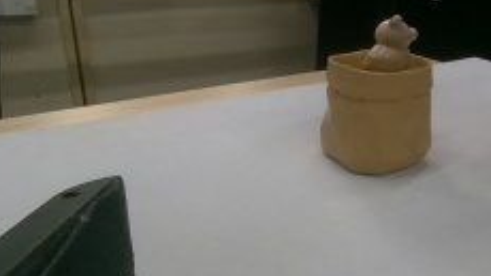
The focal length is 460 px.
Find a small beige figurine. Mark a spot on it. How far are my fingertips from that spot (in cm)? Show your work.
Where the fingertips would meet: at (337, 196), depth ≈ 11.4 cm
Small beige figurine: at (396, 35), depth ≈ 34.4 cm
Forward = object depth − fingertip depth = 34.4 − 11.4 = 23.0 cm
Right of the fingertips ≈ 6.4 cm
Down from the fingertips ≈ -10.4 cm
Total distance = √(forward² + right² + down²) = √(23.0² + 6.4² + (-10.4)²) = 26.0 cm
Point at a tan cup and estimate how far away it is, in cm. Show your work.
Position in the image: (376, 125)
Opposite edges: (374, 174), (377, 71)
Size in the image = √((377 − 374)² + (174 − 71)²) = 103 px
Real size ≈ 7.5 cm
Distance = focal length × real size ÷ size in the image = 460 × 7.5 ÷ 103 = 33.5 cm
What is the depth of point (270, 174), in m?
0.335
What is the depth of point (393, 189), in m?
0.325
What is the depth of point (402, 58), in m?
0.352
